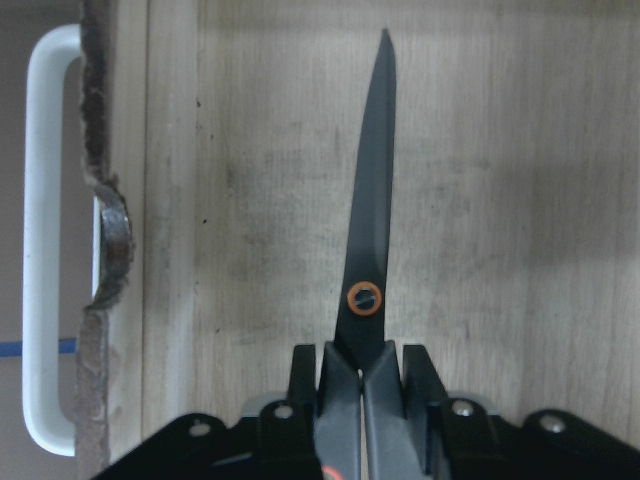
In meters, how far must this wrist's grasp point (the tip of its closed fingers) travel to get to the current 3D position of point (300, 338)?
0.06

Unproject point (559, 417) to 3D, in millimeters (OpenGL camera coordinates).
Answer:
(54, -41, -107)

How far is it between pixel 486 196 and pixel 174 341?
5.90 inches

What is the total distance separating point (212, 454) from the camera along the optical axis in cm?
10.2

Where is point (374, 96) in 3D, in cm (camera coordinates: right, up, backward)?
(1.7, 4.7, -15.4)

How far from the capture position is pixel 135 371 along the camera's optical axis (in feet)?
0.55

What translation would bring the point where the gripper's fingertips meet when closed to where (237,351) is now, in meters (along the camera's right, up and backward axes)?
(-0.051, 0.008, -0.048)

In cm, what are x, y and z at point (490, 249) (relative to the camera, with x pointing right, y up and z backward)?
(7.6, -0.5, -21.2)

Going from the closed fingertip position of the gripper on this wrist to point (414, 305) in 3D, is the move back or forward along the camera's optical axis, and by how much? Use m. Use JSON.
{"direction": "forward", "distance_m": 0.050}

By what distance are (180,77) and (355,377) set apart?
0.13m

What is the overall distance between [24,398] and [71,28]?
143 mm

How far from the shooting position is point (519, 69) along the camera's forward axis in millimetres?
214

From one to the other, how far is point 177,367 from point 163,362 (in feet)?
0.04

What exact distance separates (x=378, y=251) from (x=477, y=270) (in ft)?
0.28

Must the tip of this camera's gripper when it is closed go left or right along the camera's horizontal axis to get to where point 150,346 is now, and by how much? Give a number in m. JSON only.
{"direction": "left", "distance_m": 0.077}

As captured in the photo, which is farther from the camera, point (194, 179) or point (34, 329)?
point (194, 179)

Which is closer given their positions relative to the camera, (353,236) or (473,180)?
(353,236)

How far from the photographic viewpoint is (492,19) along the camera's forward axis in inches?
8.48

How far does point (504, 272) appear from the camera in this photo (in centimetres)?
21.3

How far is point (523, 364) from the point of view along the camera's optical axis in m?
0.21

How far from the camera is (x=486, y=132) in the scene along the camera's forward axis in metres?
0.21

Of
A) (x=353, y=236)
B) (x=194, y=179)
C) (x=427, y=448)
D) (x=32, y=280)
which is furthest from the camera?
(x=194, y=179)

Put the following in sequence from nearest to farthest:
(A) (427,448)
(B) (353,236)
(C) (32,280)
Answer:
(A) (427,448) < (B) (353,236) < (C) (32,280)

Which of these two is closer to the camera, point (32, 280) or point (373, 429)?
point (373, 429)

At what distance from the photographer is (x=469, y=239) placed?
0.696ft

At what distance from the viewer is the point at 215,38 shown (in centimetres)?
21.1

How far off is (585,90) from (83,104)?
21.1 centimetres
